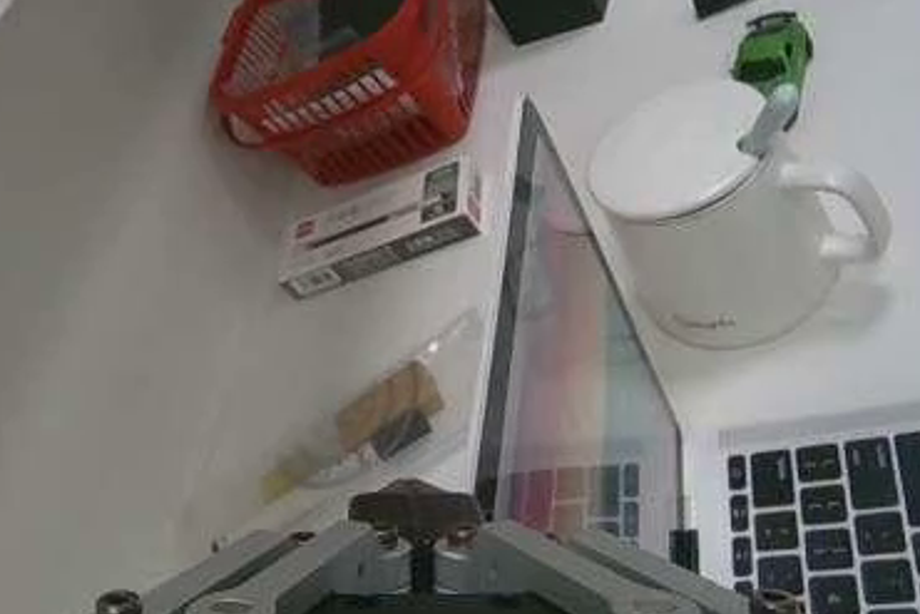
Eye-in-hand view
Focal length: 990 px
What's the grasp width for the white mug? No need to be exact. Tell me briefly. The white mug is roughly 12 centimetres across.
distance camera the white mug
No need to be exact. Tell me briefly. In camera coordinates, the white mug has a depth of 42 centimetres.
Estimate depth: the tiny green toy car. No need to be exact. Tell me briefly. The estimated depth of the tiny green toy car from the camera is 54 centimetres.
